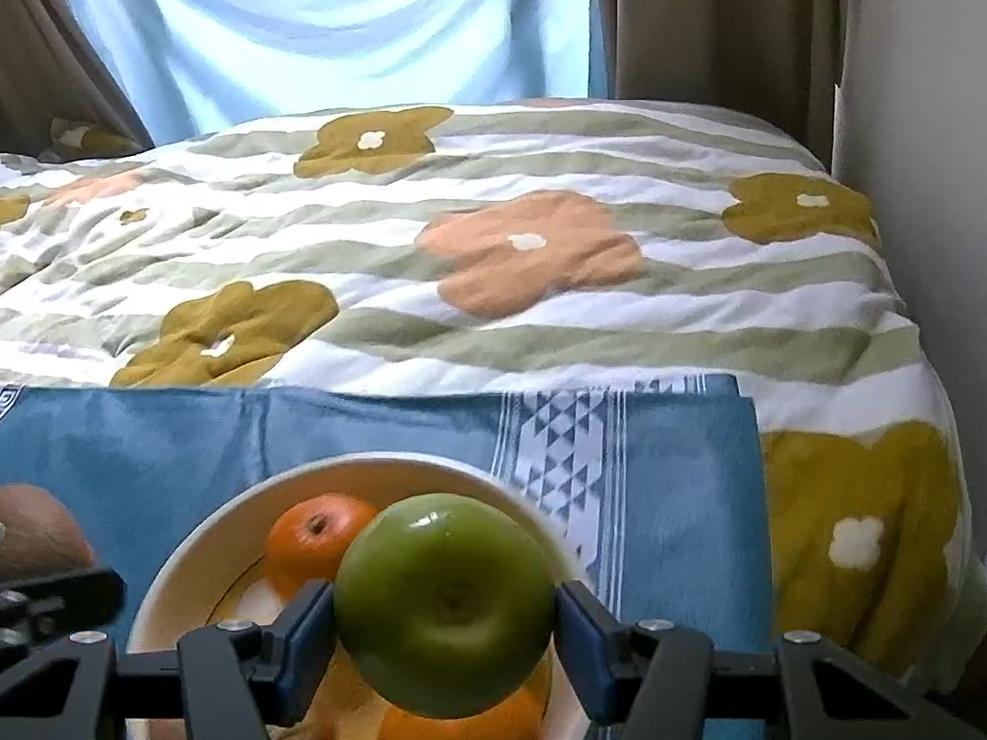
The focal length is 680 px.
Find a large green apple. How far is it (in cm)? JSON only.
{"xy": [443, 587], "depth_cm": 12.3}
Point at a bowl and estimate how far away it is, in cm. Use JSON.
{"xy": [213, 579], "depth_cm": 30.6}
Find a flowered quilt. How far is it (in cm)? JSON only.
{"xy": [533, 244], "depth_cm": 82.6}
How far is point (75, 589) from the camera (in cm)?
16.5
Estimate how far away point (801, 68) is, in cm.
107.0
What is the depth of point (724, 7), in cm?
104.4
